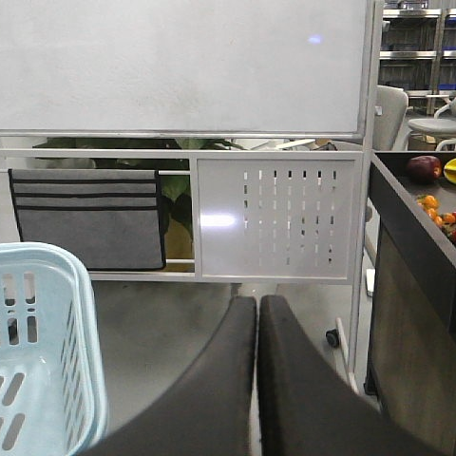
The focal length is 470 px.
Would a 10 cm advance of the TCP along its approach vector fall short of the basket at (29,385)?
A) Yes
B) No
A)
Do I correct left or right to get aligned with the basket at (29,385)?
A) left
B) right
A)
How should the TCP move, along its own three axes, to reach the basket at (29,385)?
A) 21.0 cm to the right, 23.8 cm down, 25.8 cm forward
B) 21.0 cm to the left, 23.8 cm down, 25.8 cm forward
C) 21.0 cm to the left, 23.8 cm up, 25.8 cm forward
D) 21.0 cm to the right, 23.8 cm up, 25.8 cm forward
B)
